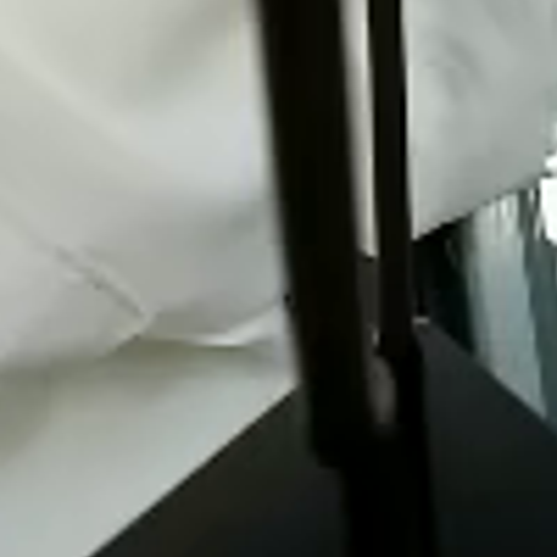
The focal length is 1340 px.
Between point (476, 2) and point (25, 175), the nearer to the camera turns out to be point (25, 175).
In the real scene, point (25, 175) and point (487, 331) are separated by 10.7 centimeters, point to point.
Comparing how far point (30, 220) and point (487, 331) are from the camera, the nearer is point (30, 220).
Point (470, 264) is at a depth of 27.6 centimeters.
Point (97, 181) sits 22.4 centimeters from the camera.
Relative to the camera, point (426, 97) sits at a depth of 25.5 centimeters.
